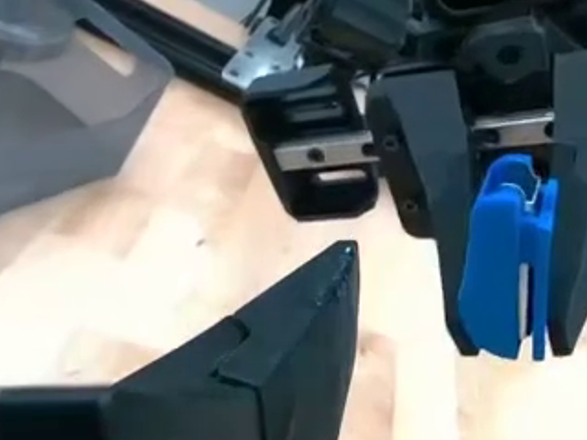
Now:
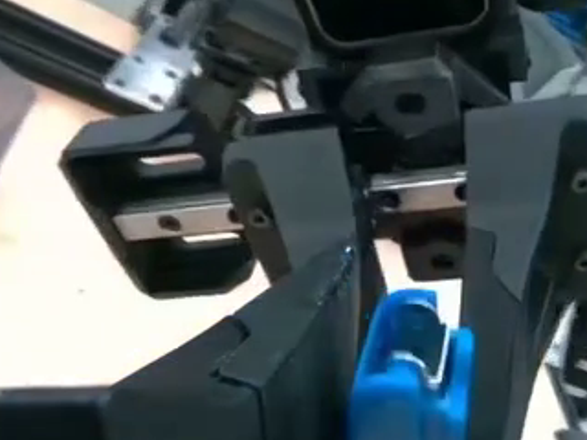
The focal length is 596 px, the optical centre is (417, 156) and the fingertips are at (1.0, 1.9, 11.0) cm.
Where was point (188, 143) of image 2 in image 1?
[331, 92]
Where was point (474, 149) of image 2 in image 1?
[560, 85]
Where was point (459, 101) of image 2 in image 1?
[549, 53]
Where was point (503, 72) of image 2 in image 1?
[586, 33]
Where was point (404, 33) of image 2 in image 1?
[505, 2]
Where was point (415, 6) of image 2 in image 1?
out of view
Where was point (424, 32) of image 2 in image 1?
[522, 0]
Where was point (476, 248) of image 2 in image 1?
[560, 157]
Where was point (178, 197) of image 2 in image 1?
[321, 136]
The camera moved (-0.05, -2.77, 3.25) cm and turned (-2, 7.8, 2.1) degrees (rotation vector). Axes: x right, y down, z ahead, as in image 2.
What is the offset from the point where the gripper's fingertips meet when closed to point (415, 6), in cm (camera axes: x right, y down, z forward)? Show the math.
In image 1: out of view, so can't triangulate
Depth by eye ≈ 14.2 cm
Right of the camera = (x − centre x) × depth / focal length = (415 − 417) × 14.2 / 596 = 0.0 cm
Down from the camera = (y − centre y) × depth / focal length = (6 − 156) × 14.2 / 596 = -3.6 cm
From the fingertips = (right, down, depth) − fingertips = (0.0, -3.6, 14.2) − (1.0, 1.9, 11.0) = (-1.0, -5.5, 3.2) cm
Between the fingers? no
